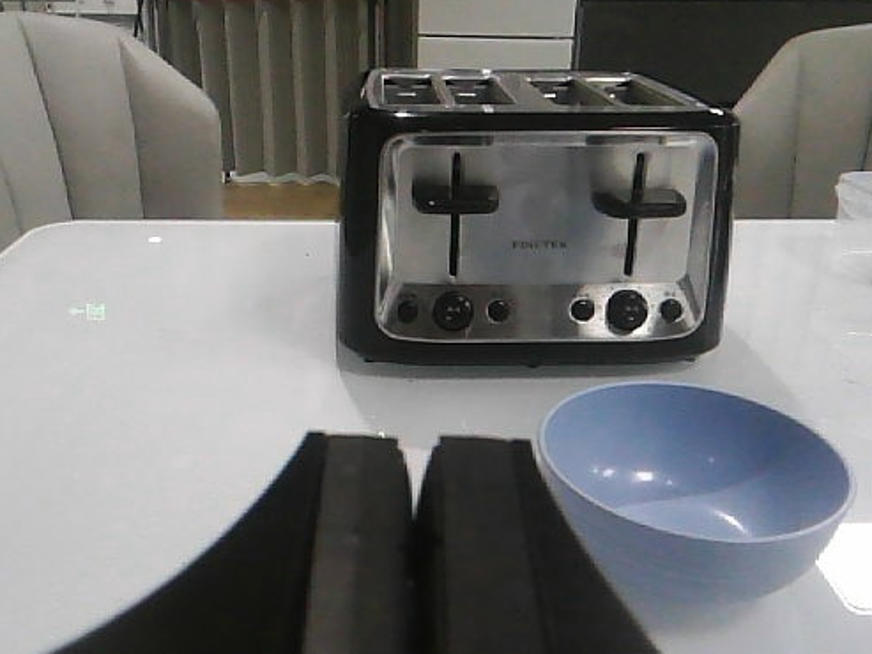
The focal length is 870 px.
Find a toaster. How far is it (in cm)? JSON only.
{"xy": [538, 216], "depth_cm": 55.2}
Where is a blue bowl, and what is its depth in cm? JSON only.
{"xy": [692, 488], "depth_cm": 44.2}
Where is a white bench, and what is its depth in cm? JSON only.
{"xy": [115, 377], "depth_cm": 57.4}
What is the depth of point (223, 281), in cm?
74.4
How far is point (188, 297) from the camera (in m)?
0.708
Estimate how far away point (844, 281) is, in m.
0.766
